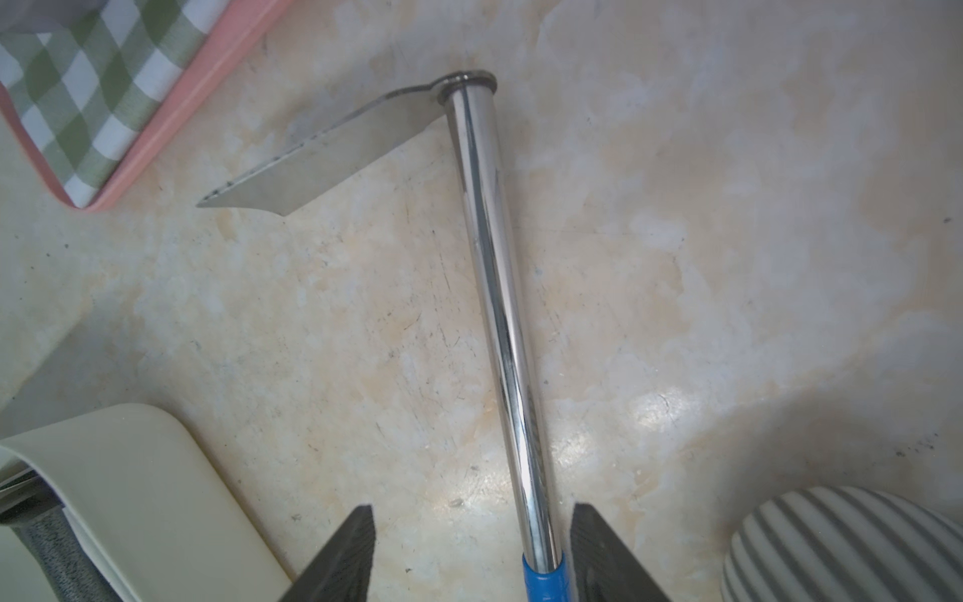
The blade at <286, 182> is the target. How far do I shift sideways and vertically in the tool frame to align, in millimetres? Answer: 98 millimetres to the left, 67 millimetres up.
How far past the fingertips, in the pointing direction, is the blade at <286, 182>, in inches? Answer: About 4.6 inches.
